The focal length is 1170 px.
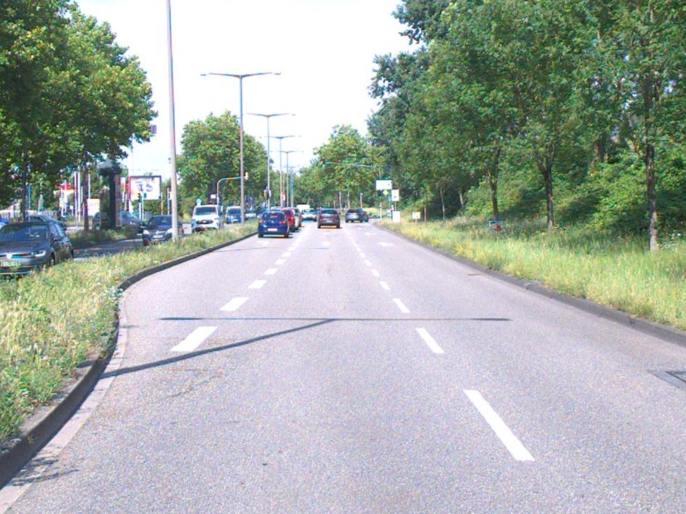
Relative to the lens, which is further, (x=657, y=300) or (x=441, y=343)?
(x=657, y=300)

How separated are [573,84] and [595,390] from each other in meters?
23.2

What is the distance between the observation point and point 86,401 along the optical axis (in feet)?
31.4

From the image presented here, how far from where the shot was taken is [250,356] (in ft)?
42.3

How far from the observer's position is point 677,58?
17550mm

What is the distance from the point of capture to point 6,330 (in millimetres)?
10922

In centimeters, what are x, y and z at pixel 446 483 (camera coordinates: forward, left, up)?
(682, -60, -125)

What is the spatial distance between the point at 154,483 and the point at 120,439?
147 centimetres

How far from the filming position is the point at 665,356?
1308cm

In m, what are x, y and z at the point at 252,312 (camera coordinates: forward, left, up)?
(18.78, 1.46, -0.85)

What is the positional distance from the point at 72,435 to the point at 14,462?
4.47 feet

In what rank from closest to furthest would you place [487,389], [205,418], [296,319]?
1. [205,418]
2. [487,389]
3. [296,319]

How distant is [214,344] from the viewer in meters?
14.0

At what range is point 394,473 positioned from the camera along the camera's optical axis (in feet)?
22.7

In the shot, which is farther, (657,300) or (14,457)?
(657,300)

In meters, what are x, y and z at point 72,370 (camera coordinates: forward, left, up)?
(9.82, 2.26, -0.90)

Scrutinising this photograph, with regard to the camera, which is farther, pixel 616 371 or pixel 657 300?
pixel 657 300

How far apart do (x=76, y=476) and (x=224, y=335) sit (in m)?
8.09

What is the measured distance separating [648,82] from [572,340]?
707 inches

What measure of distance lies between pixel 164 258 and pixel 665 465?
28.0 metres

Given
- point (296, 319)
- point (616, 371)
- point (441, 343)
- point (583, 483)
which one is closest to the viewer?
point (583, 483)

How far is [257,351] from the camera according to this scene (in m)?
13.3

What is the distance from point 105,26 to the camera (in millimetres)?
69248
